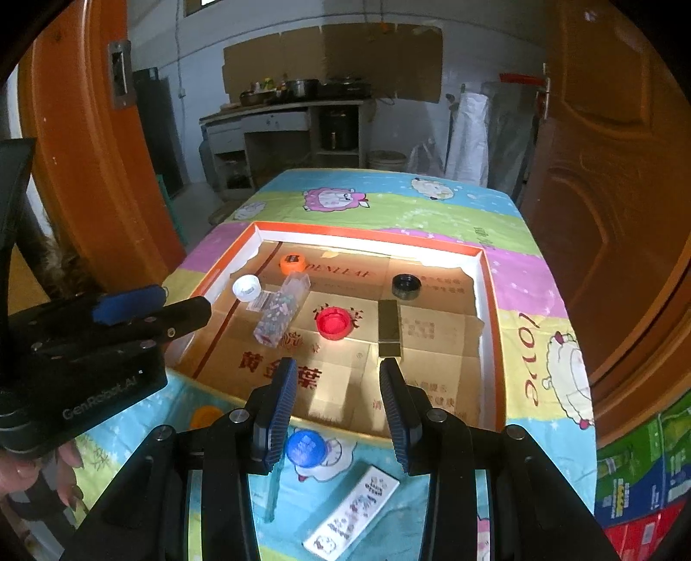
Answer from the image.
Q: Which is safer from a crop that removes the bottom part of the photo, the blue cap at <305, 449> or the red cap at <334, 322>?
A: the red cap
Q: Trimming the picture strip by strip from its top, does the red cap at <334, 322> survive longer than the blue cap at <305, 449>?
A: no
